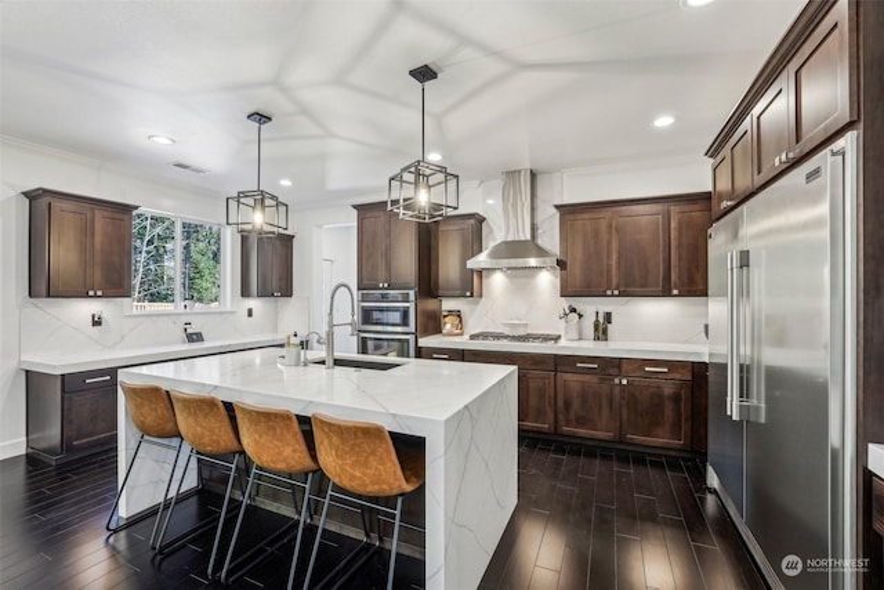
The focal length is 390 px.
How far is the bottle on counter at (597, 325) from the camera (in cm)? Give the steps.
Edges: (597, 310), (596, 341)
Actual size: about 34.0 cm
Apparent size = sqrt((597 - 596)^2 + (341 - 310)^2) = 31 px
Distance from the camera = focal length * actual size / apparent size = 390 * 34.0 / 31 = 427.7 cm
